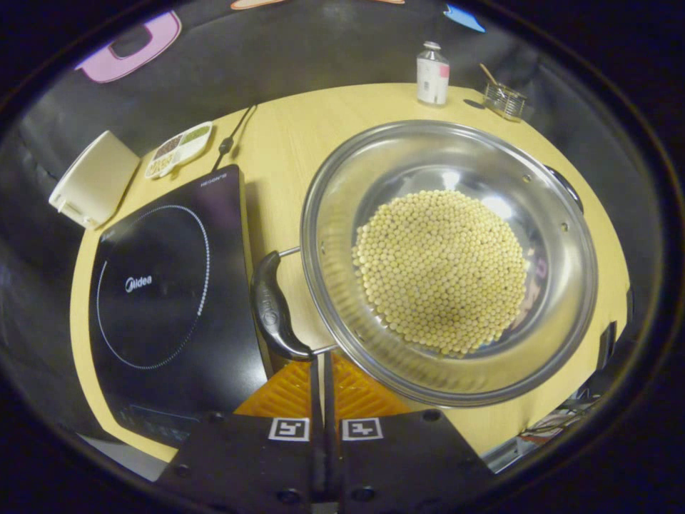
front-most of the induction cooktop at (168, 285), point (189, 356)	point (189, 356)
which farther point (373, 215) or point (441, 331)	point (373, 215)
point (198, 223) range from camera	188mm
